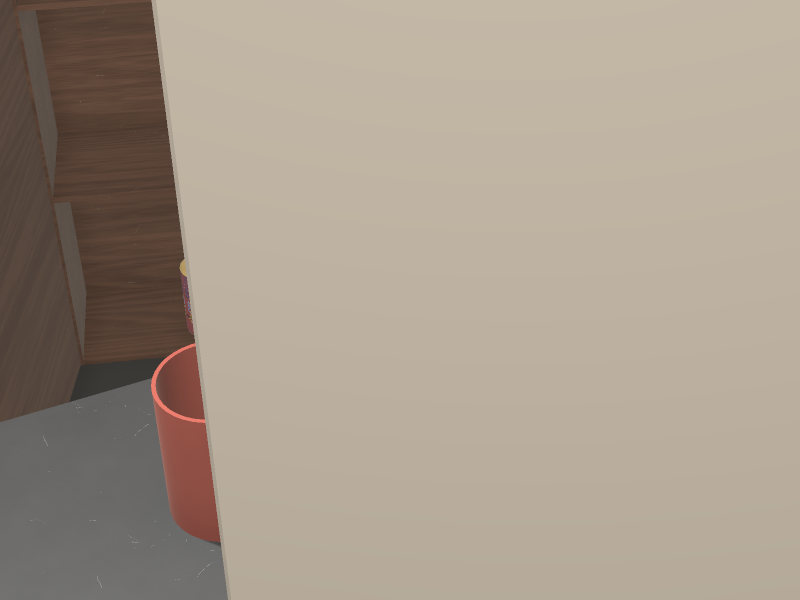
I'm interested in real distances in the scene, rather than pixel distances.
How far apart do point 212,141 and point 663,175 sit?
14.5 centimetres

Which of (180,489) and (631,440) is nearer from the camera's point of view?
(631,440)

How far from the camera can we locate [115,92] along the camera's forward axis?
89.56 inches

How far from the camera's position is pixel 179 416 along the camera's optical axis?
1029mm

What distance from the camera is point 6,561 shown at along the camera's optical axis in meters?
1.084

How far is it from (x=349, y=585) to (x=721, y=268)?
0.693 feet

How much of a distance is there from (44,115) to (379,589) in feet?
5.415

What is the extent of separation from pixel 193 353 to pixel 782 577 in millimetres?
560

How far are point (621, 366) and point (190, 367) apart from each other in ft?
1.920

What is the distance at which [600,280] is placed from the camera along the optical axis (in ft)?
1.736

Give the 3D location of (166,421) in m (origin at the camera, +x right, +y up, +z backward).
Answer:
(-0.155, -0.081, -1.040)

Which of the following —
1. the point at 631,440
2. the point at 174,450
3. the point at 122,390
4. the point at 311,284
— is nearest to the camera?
the point at 311,284

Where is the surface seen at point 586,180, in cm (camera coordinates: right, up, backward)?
(6.0, 3.8, -50.4)

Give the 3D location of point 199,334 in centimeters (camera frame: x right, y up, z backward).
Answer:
(-7.1, -1.2, -55.5)

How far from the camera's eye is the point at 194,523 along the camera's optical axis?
109.0cm

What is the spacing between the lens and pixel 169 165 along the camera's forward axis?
223.6 centimetres

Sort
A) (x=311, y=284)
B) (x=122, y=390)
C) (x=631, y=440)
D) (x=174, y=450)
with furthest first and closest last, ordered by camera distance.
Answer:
(x=122, y=390) > (x=174, y=450) > (x=631, y=440) > (x=311, y=284)

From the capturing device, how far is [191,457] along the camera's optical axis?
1047mm

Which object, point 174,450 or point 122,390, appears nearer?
point 174,450

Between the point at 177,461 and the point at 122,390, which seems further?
the point at 122,390

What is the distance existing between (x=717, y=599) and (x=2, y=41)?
1.523 meters

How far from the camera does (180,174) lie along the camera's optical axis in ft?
1.680

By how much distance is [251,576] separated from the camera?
0.635 m
